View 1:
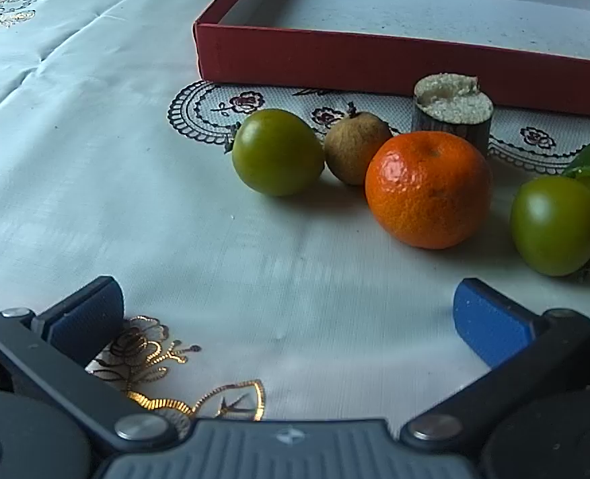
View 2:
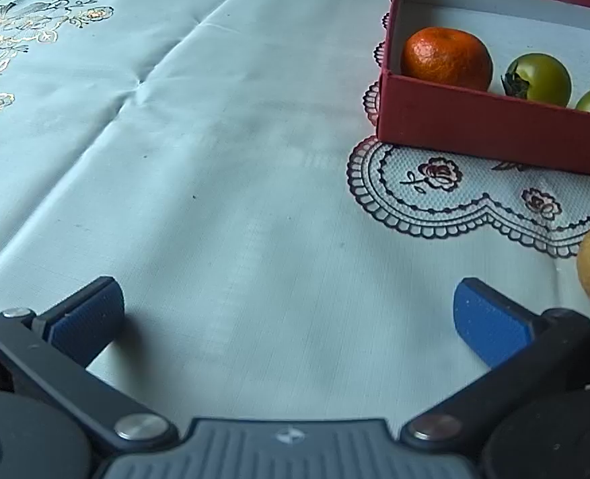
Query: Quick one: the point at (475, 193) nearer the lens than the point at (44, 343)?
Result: No.
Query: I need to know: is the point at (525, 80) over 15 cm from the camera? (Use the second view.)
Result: Yes.
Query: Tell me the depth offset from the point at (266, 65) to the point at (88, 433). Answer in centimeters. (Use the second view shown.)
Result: -19.6
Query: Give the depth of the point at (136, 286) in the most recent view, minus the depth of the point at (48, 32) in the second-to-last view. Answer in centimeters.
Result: -17.0
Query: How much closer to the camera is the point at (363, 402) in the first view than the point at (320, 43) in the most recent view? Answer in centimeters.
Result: 14.7
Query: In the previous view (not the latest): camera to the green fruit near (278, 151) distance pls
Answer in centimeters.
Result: 18.0
